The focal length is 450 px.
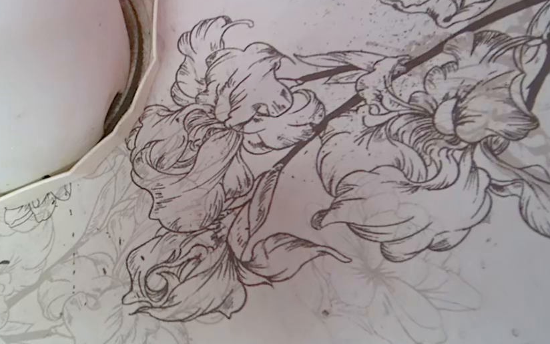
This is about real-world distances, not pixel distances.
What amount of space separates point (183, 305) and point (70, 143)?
0.083 meters

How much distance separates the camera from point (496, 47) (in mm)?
233

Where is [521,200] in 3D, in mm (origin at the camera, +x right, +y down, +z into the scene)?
(87, 10, 211)

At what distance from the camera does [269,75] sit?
0.226m

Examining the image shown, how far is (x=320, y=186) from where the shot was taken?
0.209 meters

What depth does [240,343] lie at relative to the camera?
0.186 metres

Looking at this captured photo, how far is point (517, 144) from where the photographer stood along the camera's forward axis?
0.218 meters

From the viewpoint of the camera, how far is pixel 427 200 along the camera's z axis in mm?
209

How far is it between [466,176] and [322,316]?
0.255ft

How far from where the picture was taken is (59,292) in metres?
0.187

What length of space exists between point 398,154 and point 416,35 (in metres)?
0.055

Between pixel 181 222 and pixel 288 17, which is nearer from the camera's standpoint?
pixel 181 222

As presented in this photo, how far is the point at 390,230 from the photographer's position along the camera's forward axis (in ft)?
0.670

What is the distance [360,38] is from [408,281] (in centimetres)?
10.4

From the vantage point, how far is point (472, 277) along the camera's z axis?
20.0cm

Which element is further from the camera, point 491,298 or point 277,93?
point 277,93

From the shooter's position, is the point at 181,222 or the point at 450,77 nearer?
the point at 181,222

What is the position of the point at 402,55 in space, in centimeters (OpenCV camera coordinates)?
(5.2, -4.8, 23.1)

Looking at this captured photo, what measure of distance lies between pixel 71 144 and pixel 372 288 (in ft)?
0.444

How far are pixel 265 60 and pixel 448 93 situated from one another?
3.04 inches

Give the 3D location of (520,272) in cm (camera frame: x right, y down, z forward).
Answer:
(8.3, 3.4, 20.2)

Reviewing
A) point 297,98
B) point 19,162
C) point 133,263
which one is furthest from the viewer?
point 297,98

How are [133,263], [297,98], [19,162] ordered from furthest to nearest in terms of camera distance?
[297,98]
[133,263]
[19,162]
